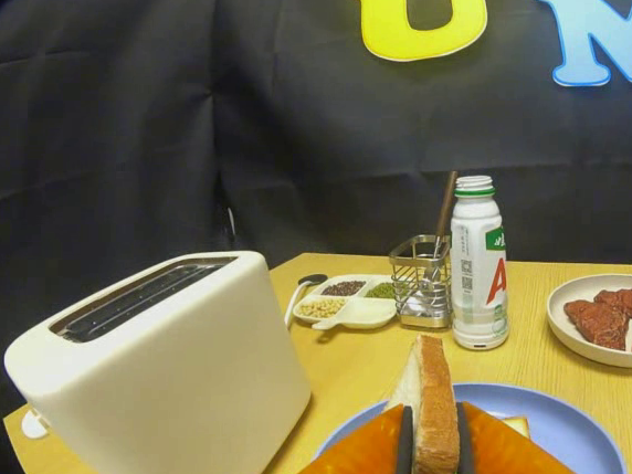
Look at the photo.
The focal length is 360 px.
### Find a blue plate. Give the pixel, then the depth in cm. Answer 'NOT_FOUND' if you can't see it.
(x=571, y=433), 17.5 cm

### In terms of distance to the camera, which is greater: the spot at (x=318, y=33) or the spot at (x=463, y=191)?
spot at (x=318, y=33)

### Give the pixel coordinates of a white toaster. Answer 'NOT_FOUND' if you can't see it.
(x=174, y=383)

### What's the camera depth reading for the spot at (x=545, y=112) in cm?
50.9

